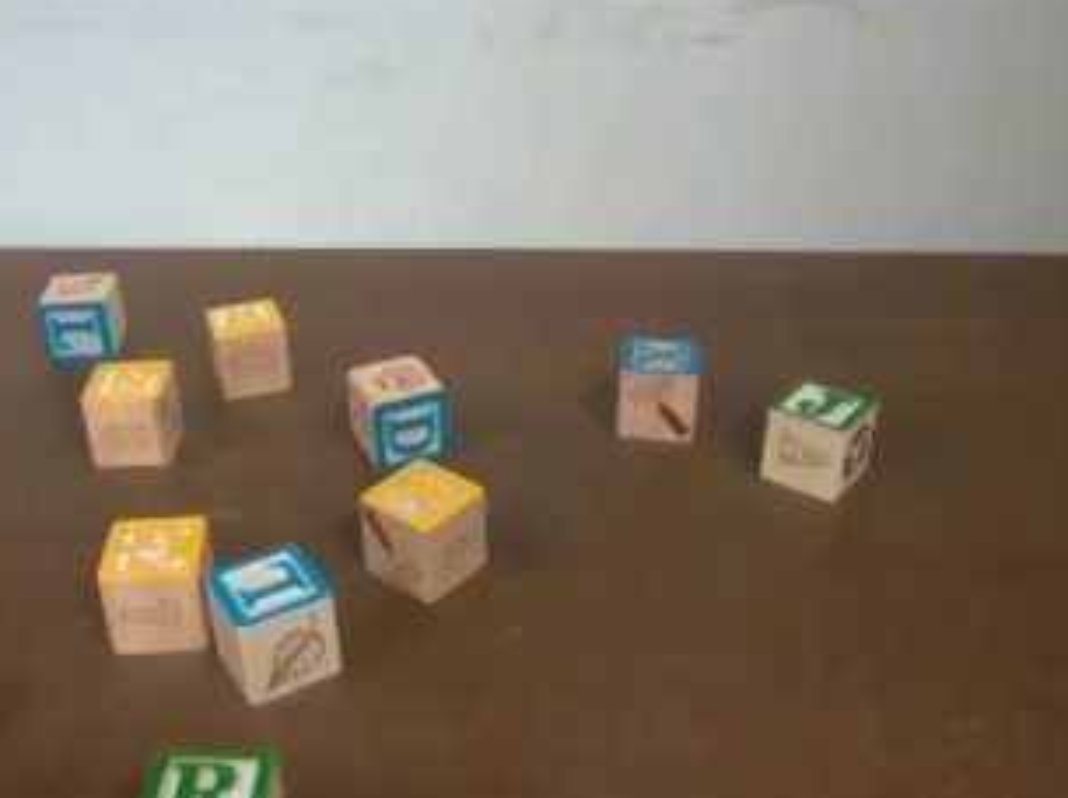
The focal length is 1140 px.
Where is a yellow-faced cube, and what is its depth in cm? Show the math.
Pixel: (421, 512)
Edge pixels: (423, 463), (423, 600)
Span in the image = 600 − 463 = 137 px
Physical span ≈ 4.5 cm
Distance from the camera = focal length × physical span / span in the image = 1140 × 4.5 / 137 = 37.4 cm
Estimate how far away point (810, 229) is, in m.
0.62
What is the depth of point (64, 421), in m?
0.48
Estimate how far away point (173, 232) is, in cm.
64.1
